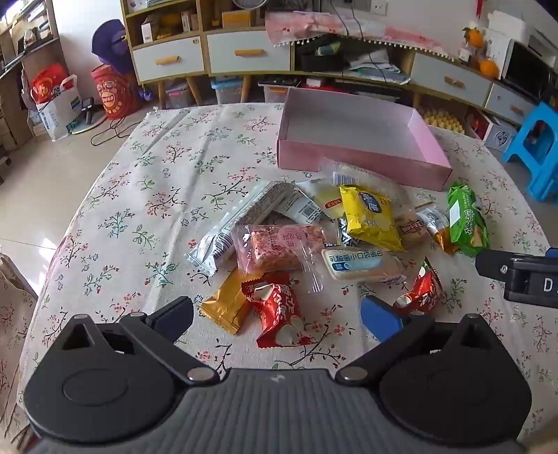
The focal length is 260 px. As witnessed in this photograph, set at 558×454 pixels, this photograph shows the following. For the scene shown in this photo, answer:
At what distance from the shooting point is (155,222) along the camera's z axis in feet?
0.95

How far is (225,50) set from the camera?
0.90 m

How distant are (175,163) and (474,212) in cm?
41.4

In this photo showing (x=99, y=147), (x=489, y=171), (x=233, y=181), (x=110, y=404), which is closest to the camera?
(x=110, y=404)

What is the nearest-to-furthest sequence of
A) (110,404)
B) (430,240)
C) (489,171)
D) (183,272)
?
(110,404)
(183,272)
(430,240)
(489,171)

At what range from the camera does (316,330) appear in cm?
21.6

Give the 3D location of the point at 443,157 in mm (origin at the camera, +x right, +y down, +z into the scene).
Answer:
(251, -120, 320)

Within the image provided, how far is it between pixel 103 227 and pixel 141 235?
68 mm

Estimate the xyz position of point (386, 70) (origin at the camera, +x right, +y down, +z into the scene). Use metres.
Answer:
(0.483, -0.732, 0.893)

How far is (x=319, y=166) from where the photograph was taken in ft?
0.99

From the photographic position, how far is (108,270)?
253 mm

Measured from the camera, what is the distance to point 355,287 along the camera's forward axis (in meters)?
0.24

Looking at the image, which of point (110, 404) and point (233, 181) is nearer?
point (110, 404)

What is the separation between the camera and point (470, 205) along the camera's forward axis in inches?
9.84

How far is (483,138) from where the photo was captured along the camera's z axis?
3.384 feet

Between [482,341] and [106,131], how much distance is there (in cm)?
158.1

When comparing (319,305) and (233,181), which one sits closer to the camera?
(319,305)

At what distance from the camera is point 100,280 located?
0.24 m

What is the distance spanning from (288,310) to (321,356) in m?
0.05

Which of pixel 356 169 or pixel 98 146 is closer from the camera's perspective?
pixel 356 169

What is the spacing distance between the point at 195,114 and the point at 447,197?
1.536 ft

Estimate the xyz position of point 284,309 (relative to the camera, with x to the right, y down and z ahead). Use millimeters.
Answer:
(6, 56, 197)

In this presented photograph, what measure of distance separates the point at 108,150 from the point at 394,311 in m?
1.32
